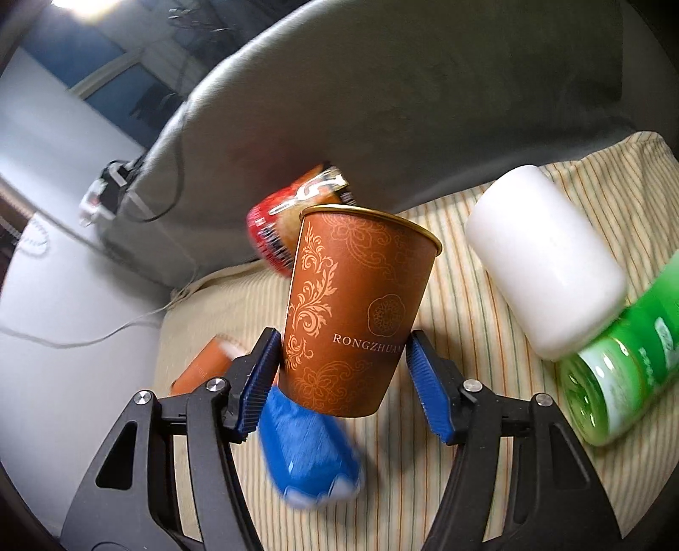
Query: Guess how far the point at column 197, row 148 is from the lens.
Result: 21.5 centimetres
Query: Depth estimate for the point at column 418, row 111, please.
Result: 19.5 centimetres
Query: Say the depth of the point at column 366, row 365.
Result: 9.5 centimetres
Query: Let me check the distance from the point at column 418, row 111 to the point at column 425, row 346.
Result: 19.9 centimetres
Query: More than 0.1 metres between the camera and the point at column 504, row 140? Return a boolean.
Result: true
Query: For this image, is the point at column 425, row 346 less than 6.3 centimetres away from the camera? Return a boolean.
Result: false
